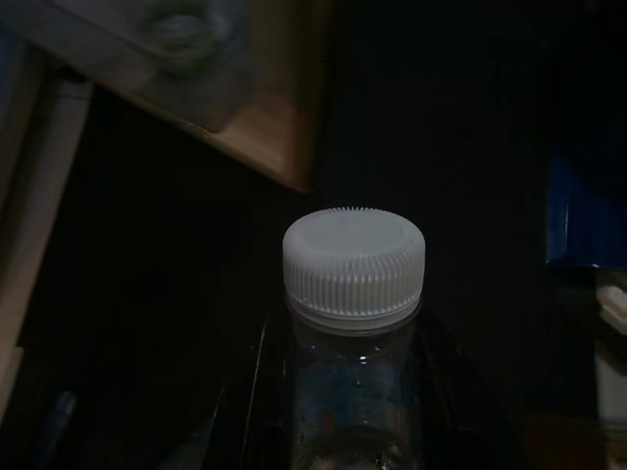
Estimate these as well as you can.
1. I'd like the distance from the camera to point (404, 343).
77 mm or so.
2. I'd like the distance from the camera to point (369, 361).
75 mm or so.
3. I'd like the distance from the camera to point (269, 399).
70 mm or so.
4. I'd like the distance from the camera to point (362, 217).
84 mm or so.
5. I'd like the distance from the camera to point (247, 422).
66 mm or so.
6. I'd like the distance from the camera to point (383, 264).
70 mm or so.
